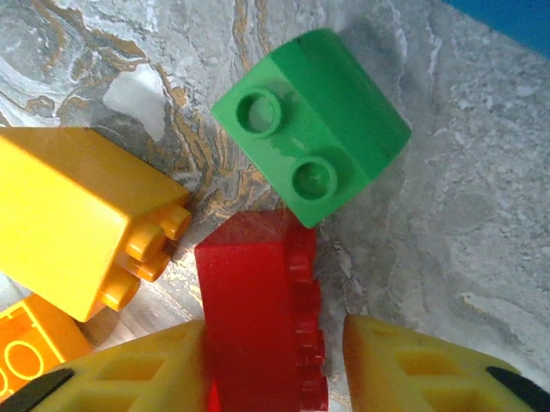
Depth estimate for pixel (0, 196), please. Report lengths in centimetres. 7.5 cm
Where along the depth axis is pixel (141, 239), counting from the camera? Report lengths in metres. 0.077 m
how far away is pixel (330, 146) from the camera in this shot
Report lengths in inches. 2.5 in
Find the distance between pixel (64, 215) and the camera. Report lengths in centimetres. 7.3 cm
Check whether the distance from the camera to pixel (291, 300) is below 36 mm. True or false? False
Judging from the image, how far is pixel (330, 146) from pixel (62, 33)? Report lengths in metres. 0.090 m
